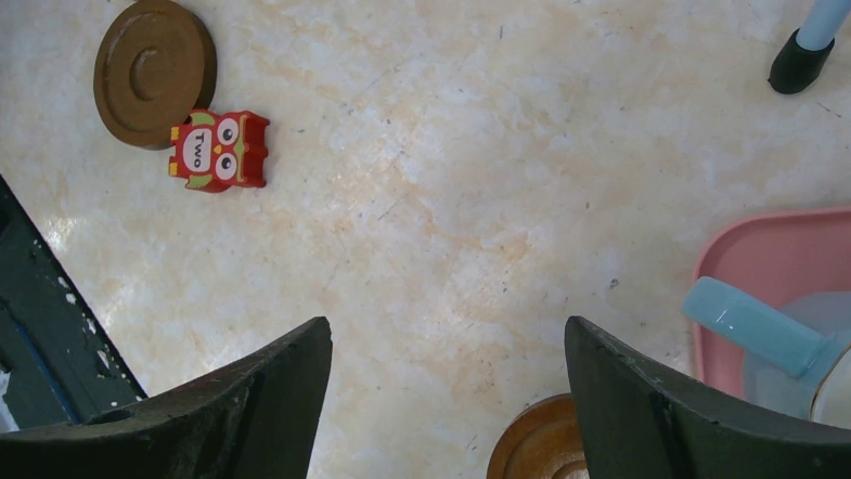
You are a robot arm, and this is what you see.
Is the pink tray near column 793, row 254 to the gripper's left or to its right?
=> Right
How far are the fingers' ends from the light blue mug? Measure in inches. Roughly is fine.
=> 4 inches
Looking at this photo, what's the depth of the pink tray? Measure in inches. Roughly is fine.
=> 9 inches
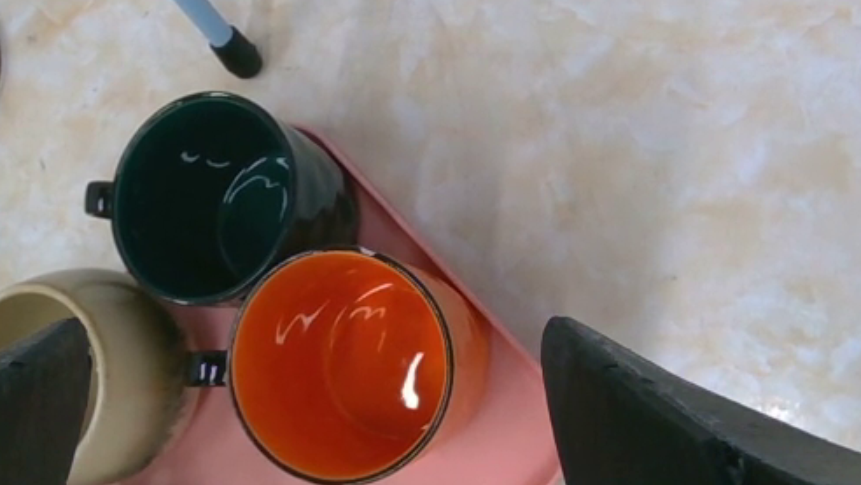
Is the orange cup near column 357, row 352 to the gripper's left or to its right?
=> Right
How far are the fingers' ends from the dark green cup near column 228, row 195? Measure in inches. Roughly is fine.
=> 10 inches
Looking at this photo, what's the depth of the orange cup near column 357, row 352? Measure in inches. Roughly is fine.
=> 14 inches
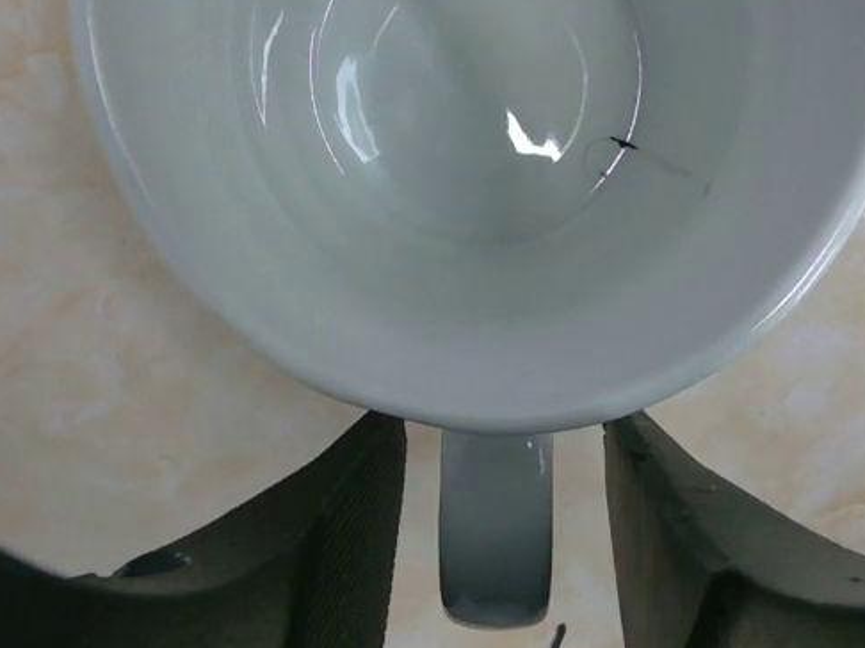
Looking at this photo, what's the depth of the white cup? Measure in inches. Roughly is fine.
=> 7 inches
